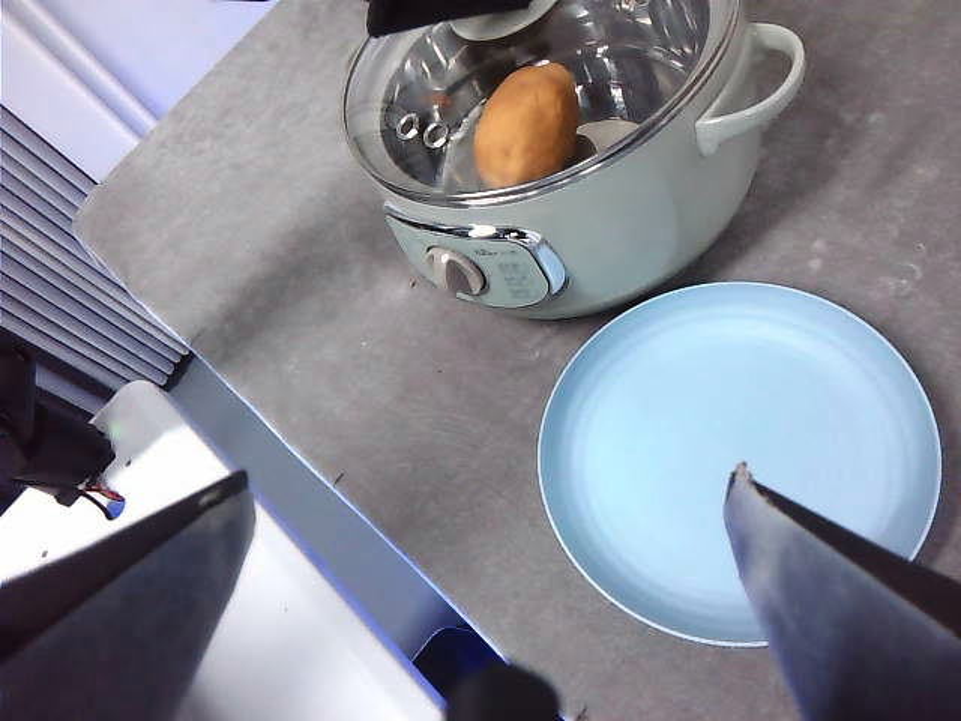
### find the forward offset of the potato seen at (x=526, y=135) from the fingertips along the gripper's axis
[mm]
Roughly 321 mm ahead of the tips.

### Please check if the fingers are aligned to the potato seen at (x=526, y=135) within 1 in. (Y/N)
N.

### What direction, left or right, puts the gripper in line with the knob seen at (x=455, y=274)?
Looks like left.

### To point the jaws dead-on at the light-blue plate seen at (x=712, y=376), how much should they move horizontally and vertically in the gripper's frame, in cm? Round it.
You'd move 13 cm right and 8 cm down.

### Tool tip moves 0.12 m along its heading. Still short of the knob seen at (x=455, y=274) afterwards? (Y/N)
Y.

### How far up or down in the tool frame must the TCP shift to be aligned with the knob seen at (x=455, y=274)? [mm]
Move the gripper 26 mm down.

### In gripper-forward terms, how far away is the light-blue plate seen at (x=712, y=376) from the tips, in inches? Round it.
Something like 10 in.

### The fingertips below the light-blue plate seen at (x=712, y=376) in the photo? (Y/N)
Y.

